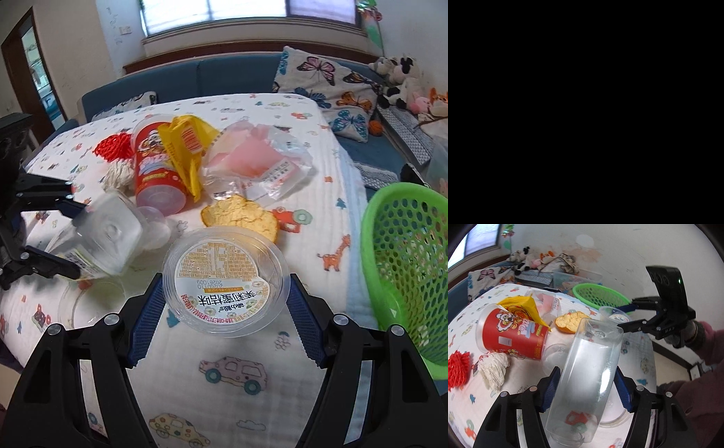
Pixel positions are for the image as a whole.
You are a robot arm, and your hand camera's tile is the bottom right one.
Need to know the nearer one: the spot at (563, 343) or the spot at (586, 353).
The spot at (586, 353).
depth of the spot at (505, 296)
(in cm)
28.2 cm.
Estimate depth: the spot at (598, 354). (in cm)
10.7 cm.
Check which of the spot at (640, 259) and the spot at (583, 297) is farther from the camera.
The spot at (640, 259).
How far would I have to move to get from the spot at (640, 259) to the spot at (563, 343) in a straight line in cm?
105.2 cm.
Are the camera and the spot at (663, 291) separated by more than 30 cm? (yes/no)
No.
